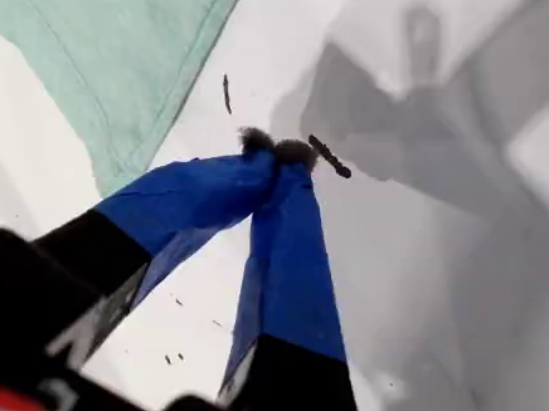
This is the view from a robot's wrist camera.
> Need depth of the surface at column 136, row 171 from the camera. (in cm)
The surface at column 136, row 171 sits about 26.3 centimeters away.
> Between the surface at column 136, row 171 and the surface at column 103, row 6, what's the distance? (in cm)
That's roughly 6.8 centimeters.
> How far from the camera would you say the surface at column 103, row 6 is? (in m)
Approximately 0.251 meters.
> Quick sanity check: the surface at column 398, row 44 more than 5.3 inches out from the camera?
yes
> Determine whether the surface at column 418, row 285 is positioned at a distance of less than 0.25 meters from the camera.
yes
